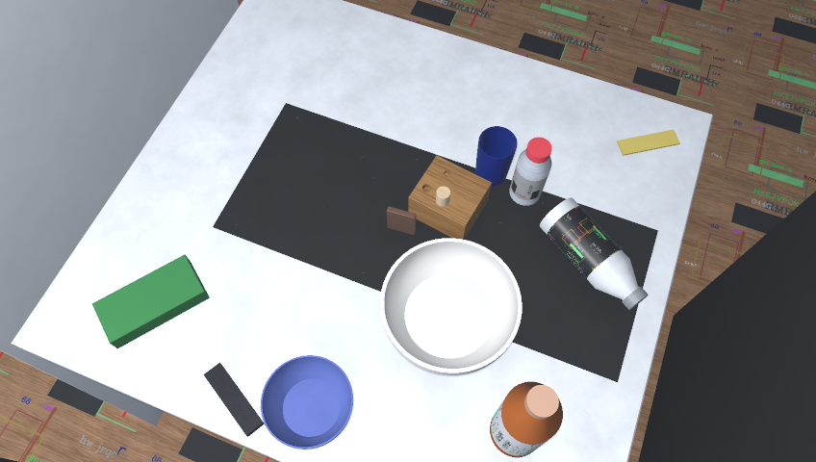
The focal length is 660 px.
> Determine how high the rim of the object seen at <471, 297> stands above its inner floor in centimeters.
4.8
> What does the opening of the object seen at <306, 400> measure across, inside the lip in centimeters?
10.0
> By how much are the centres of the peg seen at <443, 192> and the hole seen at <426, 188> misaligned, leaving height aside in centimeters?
2.7
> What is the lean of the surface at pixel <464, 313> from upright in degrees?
90
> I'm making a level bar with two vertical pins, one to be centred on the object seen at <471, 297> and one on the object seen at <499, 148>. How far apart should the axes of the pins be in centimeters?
22.1
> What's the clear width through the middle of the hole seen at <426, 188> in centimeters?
1.2
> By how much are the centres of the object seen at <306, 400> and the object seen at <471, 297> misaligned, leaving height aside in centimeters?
20.0
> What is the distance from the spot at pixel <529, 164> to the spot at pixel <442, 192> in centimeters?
11.4
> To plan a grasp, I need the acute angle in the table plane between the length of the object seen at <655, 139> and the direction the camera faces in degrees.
77
